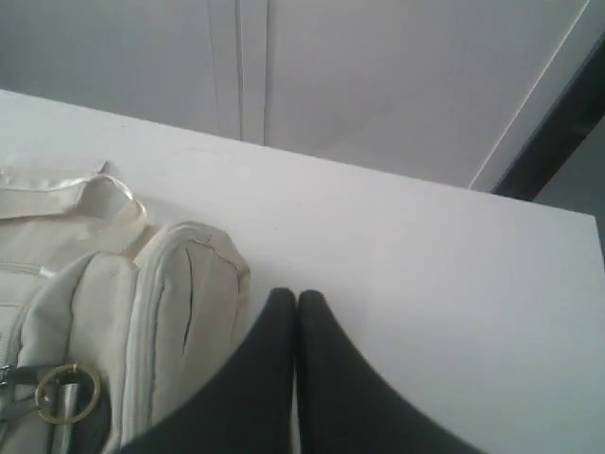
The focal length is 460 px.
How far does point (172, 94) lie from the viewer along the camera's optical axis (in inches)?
40.52

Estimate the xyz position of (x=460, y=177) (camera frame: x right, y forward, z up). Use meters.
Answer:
(0.363, 1.069, 0.065)

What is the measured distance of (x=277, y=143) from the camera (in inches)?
43.02

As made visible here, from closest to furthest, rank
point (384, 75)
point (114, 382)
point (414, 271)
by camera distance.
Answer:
point (114, 382) → point (414, 271) → point (384, 75)

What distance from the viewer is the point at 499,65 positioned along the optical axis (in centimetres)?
82.3

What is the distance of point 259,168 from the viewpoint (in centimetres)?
58.6

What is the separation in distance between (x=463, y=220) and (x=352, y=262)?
0.147 meters

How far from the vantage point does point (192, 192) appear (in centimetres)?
56.0

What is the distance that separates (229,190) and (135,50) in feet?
1.802

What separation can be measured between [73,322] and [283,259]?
0.267 meters

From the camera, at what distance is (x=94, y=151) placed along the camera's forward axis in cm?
59.2

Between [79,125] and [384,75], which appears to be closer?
[79,125]

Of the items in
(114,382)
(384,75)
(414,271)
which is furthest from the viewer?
(384,75)

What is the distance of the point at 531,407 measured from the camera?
0.424 meters

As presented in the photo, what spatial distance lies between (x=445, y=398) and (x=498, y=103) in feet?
2.089

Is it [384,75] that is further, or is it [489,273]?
[384,75]

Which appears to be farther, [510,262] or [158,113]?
[158,113]

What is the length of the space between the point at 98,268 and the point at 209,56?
73.5 cm

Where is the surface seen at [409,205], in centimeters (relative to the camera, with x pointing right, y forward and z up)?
(12.9, 55.8, 0.0)

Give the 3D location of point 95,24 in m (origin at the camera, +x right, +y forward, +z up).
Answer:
(-0.405, 0.921, 0.355)

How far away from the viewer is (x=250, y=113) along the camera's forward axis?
1043 millimetres

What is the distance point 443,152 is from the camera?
40.02 inches

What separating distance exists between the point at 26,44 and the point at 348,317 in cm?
93.8
